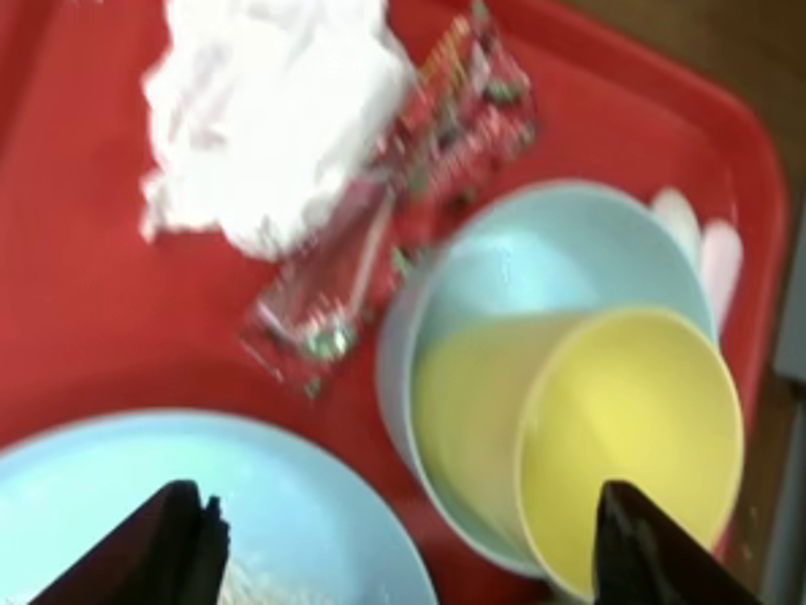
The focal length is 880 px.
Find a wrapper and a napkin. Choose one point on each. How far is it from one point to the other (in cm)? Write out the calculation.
Wrapper: pixel (421, 158), depth ≈ 28.6 cm
Napkin: pixel (261, 80), depth ≈ 26.1 cm
Difference across the image ≈ 5.2 cm
Depth difference = 28.6 - 26.1 = 2.5 cm
Straight-line distance = √(difference across the image² + depth difference²) = √(5.2² + 2.5²) = 5.8 cm
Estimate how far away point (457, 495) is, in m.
0.25
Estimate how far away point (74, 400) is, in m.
0.25
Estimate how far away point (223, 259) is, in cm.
27.4
